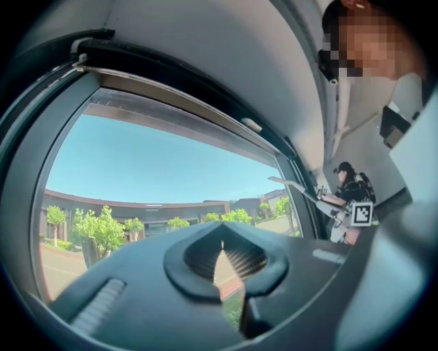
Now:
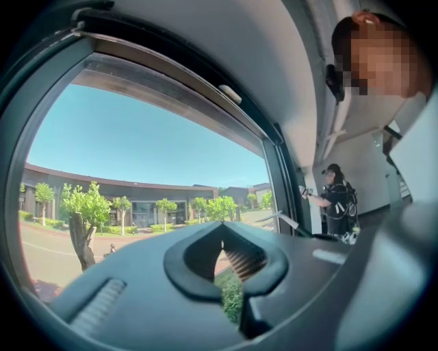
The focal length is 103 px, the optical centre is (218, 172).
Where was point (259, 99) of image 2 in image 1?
[270, 118]
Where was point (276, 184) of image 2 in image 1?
[296, 195]
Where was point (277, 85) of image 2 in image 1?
[286, 102]
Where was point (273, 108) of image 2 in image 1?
[283, 124]
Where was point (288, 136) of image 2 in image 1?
[299, 147]
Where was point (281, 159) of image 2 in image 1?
[296, 170]
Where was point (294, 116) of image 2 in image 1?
[302, 127]
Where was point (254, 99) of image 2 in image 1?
[266, 119]
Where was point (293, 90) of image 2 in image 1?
[300, 104]
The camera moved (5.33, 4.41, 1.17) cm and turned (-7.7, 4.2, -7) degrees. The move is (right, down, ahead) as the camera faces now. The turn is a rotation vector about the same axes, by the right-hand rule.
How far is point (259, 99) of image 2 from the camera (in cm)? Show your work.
Match in image 1: (270, 118)
Lens distortion: too large to triangulate
Estimated depth ~ 34.9 cm
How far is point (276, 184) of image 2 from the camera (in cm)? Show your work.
Match in image 1: (296, 195)
Lens distortion: too large to triangulate
Estimated depth ~ 49.1 cm
